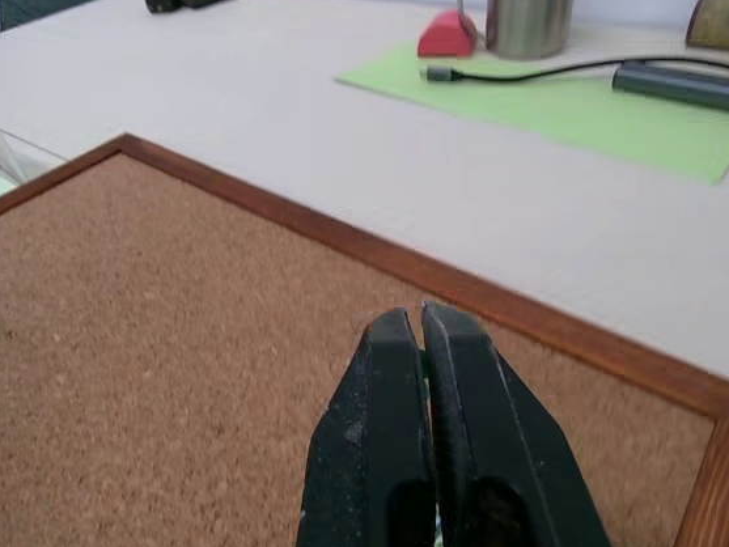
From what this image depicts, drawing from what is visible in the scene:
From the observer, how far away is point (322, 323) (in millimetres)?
212

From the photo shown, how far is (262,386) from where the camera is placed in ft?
0.628

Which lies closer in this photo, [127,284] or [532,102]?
[127,284]

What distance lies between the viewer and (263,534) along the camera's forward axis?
0.498 feet

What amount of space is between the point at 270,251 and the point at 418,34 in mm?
355

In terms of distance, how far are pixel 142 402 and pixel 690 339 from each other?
0.696 feet

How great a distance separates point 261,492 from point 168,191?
0.199m

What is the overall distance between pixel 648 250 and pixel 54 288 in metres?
0.283

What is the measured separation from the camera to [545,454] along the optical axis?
0.205ft

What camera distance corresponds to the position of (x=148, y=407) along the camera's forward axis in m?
0.189

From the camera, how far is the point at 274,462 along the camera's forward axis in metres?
0.169

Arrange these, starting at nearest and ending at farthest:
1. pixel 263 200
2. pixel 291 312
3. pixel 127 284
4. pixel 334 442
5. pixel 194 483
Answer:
1. pixel 334 442
2. pixel 194 483
3. pixel 291 312
4. pixel 127 284
5. pixel 263 200

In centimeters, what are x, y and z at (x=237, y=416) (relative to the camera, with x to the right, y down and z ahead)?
(-4.5, 5.1, 18.3)

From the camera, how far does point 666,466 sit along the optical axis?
15.5 centimetres

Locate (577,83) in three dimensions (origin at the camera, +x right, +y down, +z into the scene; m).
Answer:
(0.164, -0.147, 0.394)

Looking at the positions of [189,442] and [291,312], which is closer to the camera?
[189,442]

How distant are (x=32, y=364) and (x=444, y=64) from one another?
1.246 ft

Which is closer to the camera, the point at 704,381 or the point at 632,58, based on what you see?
the point at 704,381

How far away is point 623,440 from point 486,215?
0.140 m

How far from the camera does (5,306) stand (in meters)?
0.239

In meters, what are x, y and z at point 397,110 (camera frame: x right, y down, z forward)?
(0.024, -0.122, 0.384)

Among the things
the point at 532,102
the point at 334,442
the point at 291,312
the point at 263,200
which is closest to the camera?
the point at 334,442

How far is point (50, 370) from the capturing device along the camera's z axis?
20.7 cm
